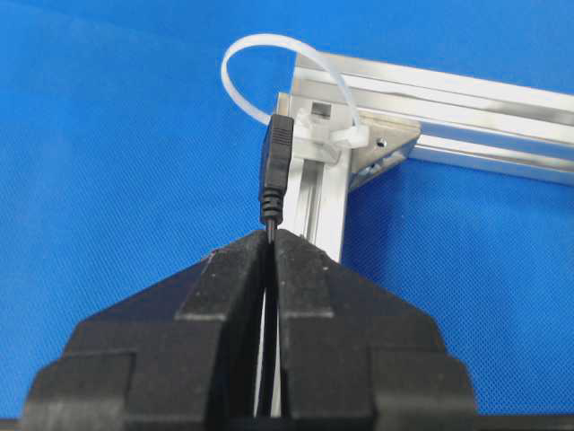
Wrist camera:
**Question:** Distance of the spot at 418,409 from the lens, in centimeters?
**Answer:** 6.7 cm.

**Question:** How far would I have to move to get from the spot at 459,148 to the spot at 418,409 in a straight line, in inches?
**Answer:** About 8.1 in, straight-line.

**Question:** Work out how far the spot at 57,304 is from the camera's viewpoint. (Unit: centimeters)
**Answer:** Its depth is about 22.6 cm.

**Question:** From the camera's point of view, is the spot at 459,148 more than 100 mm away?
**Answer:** Yes

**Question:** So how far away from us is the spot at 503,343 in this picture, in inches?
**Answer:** It's 9.1 in away.

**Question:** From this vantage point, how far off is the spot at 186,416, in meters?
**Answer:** Approximately 0.064 m.

